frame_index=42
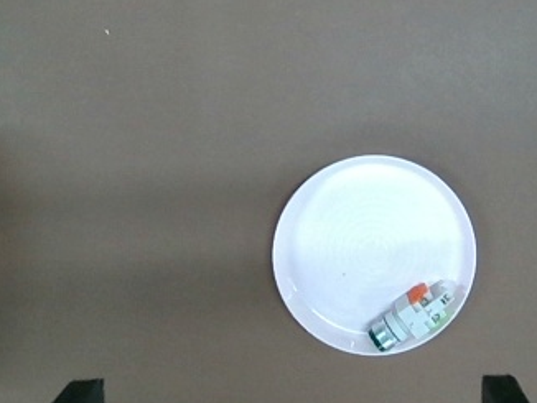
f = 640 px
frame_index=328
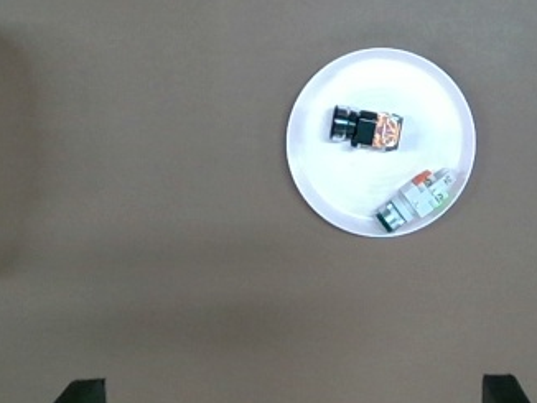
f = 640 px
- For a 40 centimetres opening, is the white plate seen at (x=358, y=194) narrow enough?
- yes
